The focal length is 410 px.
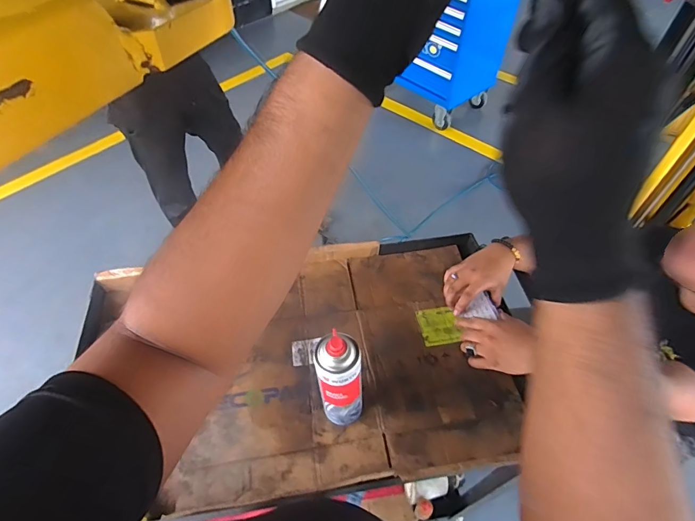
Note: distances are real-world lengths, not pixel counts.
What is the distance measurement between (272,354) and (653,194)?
72.00 inches

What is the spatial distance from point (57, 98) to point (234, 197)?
0.112 metres

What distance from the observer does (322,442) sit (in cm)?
68.4

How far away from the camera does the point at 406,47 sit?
8.86 inches

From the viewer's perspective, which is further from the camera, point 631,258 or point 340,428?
point 631,258

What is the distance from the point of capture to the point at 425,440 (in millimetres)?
689

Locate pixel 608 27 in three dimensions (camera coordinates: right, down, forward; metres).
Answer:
(0.117, -0.104, 0.186)

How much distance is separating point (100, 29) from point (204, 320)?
18.3cm

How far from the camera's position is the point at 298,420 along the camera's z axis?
0.706 meters

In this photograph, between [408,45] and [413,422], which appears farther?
[413,422]

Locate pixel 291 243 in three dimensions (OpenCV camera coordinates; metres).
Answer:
(-0.037, -0.011, 0.271)

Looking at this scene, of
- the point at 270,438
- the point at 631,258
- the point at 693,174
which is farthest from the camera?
the point at 631,258

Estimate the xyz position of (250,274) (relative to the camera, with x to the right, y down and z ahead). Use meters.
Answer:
(-0.062, 0.009, 0.264)

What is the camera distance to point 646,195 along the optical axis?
1.810 meters

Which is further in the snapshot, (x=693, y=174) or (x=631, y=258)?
(x=631, y=258)

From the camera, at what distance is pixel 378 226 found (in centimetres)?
198.0

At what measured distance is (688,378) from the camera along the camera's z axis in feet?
2.517

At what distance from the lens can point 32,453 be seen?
0.247 metres

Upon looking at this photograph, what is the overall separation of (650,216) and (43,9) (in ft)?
7.321

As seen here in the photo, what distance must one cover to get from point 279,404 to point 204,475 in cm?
15.5

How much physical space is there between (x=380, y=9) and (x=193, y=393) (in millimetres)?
251

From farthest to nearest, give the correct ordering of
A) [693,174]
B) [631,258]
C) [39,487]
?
[631,258] > [693,174] > [39,487]

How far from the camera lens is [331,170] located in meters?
0.257
